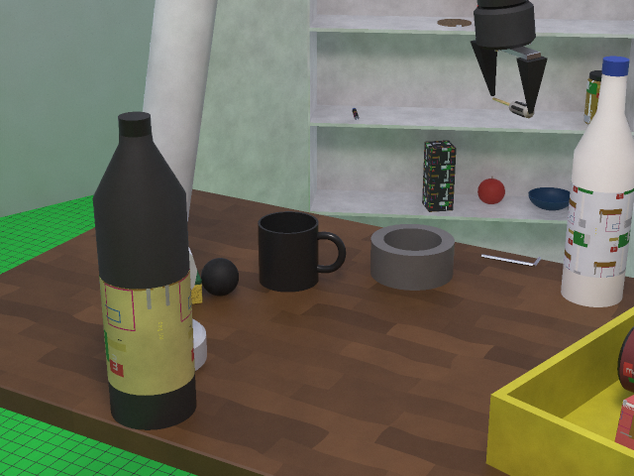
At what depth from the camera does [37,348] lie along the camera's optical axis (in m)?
1.237

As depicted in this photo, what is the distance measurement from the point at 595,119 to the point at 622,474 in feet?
1.645

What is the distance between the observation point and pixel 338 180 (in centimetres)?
324.0

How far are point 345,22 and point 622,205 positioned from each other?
1778 mm

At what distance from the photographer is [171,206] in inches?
39.59

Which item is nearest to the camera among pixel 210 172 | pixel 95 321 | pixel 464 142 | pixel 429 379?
pixel 429 379

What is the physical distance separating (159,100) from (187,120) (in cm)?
3.4

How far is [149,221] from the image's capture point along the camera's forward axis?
39.23 inches

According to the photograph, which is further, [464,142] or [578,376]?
[464,142]

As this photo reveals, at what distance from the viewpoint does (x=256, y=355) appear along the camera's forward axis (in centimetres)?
122.2

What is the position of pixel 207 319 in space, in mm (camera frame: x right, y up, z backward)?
(-132, -99, -1304)

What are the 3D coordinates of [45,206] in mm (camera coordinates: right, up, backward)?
(-976, 112, -3886)

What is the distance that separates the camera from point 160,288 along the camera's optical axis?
102.5cm

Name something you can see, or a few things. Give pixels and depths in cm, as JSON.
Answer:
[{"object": "ball", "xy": [220, 277], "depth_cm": 133.8}]

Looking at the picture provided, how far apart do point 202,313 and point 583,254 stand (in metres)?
0.470

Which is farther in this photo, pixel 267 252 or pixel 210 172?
pixel 210 172

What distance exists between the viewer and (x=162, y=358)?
1053 millimetres

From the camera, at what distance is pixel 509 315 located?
1313 millimetres
